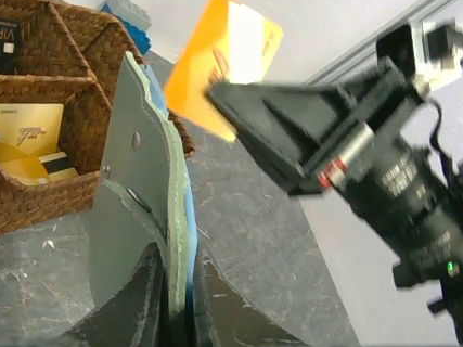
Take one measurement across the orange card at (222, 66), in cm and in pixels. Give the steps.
Real span ~ 8.3 cm
Opposite edges: (194, 123), (251, 8)
Span in the image = sqrt((251 - 194)**2 + (123 - 8)**2) = 128 px
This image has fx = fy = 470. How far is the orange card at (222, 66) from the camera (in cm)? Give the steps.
Distance = focal length * real span / span in the image = 470 * 8.3 / 128 = 30.5 cm
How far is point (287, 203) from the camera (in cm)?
85.1
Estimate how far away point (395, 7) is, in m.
0.85
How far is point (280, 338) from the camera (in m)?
0.08
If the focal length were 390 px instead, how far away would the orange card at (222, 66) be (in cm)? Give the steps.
Distance = focal length * real span / span in the image = 390 * 8.3 / 128 = 25.3 cm
